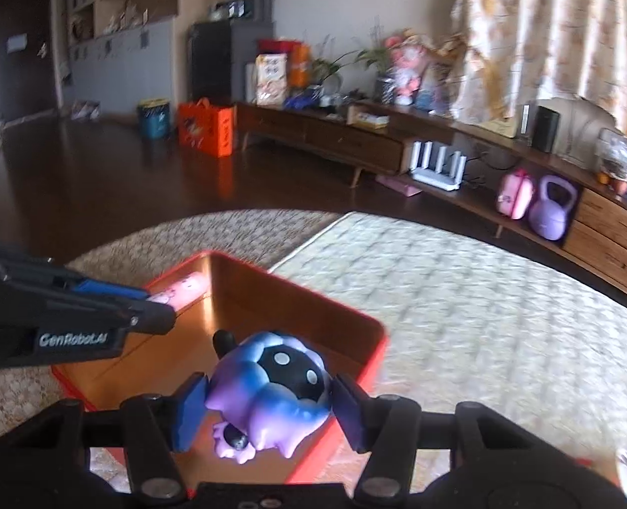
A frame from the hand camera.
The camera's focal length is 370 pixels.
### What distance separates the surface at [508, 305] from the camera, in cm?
41.8 centimeters.

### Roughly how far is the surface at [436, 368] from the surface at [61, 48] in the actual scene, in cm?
554.2 centimeters.

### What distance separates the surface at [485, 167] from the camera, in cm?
175.2 centimeters.

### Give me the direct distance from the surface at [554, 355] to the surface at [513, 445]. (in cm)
36.7 centimeters.

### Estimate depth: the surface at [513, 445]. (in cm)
6.9 centimeters.

